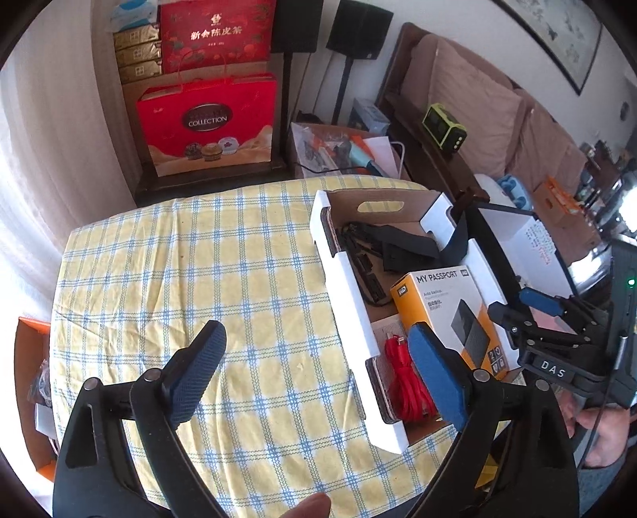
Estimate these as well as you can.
**For this image, is the camera closer to the checked cloth located at <191, 271> or not, when compared with the hard-drive carton located at <449, 314>? (yes/no)**
no

**Is the spot at pixel <208, 66> nearer to the camera than the cardboard box located at <346, 294>, or the other way round? Reply in plain English.**
The nearer to the camera, of the cardboard box located at <346, 294> and the spot at pixel <208, 66>, is the cardboard box located at <346, 294>.

**Give me the range from the camera to the spot at pixel <227, 397>. Give it in centimeters. Reply in plain English.**
The range from the camera to the spot at pixel <227, 397> is 18.2 centimetres.

**Which is the more faraway one, the spot at pixel <188, 307> or the spot at pixel <233, 53>? Reply in plain English.**
Of the two, the spot at pixel <188, 307> and the spot at pixel <233, 53>, the farther is the spot at pixel <233, 53>.

**Compare the spot at pixel <527, 239> with the spot at pixel <510, 369>: which one is closer to the camera? Reply in plain English.**
In the depth comparison of the spot at pixel <527, 239> and the spot at pixel <510, 369>, the closer one is the spot at pixel <510, 369>.

**How far is the spot at pixel <192, 332> from where the picture was taken in centimeters? Reply in plain English.**
The spot at pixel <192, 332> lies at roughly 21.0 centimetres from the camera.

**Measure the straight-line distance from the hard-drive carton located at <449, 314> to the spot at pixel <510, 369>. Give it in centimeters. Reply in plain English.**
The distance of the hard-drive carton located at <449, 314> from the spot at pixel <510, 369> is about 11.7 centimetres.

